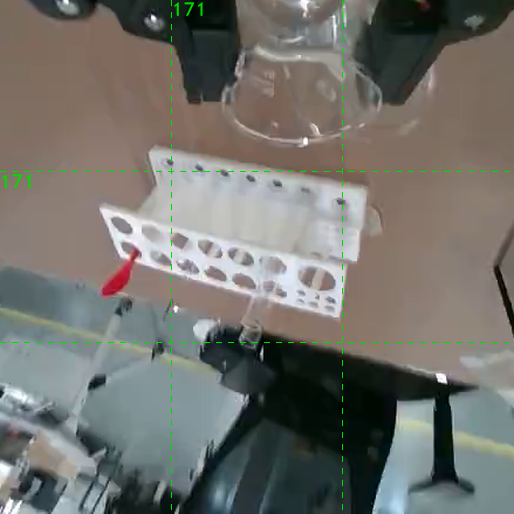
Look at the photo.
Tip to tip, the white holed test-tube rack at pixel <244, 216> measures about 8.6 inches.
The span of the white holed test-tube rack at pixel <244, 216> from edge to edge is 4.7 inches.
